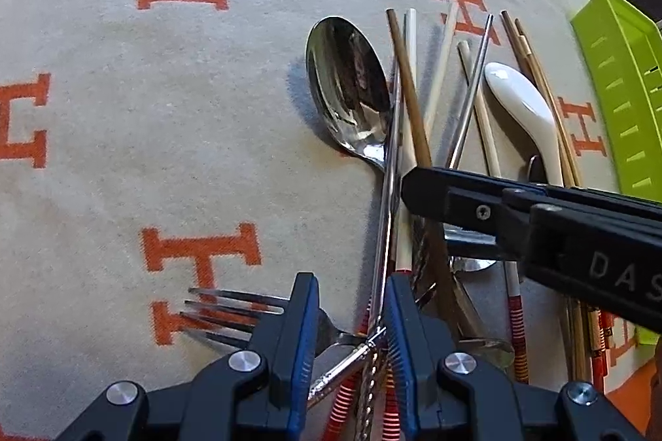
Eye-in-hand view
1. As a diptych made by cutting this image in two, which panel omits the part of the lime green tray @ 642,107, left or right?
Left
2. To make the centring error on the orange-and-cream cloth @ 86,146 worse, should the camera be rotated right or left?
Right
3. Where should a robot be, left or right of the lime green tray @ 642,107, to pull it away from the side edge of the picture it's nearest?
Left
